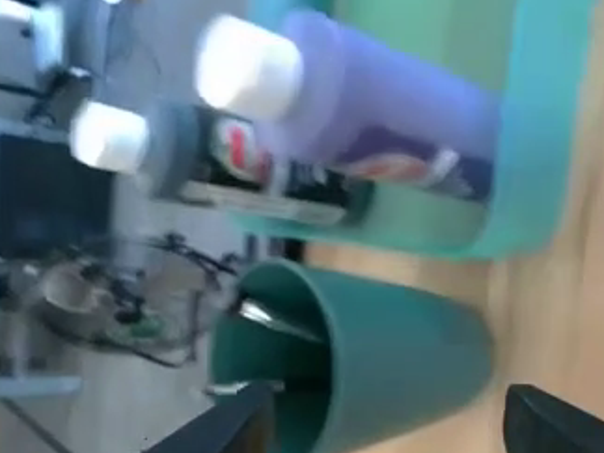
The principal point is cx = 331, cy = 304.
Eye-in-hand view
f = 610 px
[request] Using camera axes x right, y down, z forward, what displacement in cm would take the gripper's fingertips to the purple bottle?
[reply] (-0.1, -8.3, 8.9)
